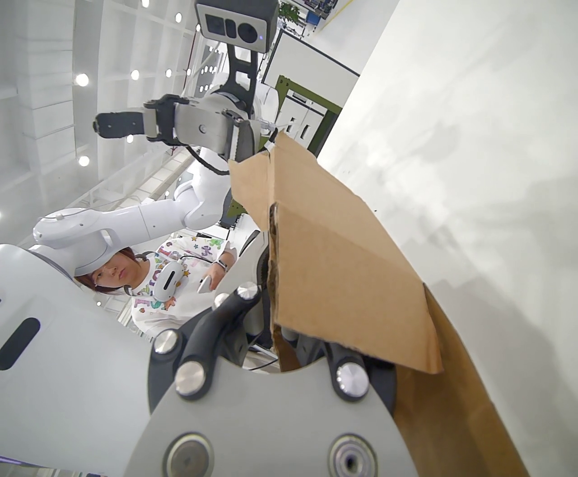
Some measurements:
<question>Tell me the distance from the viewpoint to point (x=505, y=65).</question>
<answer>It's 17.5 centimeters away.</answer>
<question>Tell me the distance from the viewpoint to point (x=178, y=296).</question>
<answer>It's 82.0 centimeters away.</answer>
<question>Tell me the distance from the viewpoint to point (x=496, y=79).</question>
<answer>It's 18.1 centimeters away.</answer>
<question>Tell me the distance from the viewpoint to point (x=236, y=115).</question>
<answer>It's 20.4 centimeters away.</answer>
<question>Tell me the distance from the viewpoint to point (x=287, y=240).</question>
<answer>It's 7.4 centimeters away.</answer>
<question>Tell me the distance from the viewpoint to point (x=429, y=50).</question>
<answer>It's 28.2 centimeters away.</answer>
